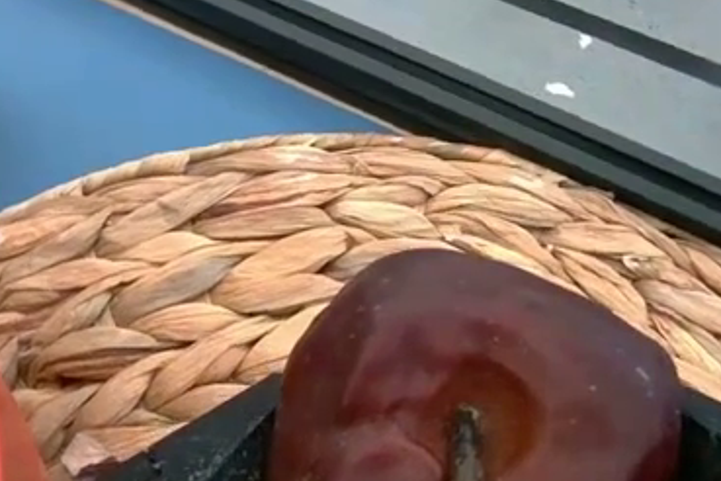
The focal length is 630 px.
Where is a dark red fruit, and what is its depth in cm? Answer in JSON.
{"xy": [473, 450], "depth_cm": 7.7}
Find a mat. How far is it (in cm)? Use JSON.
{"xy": [256, 266], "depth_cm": 18.0}
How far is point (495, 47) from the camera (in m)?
1.43
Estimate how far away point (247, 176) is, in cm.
19.5
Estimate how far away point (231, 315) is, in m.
0.17
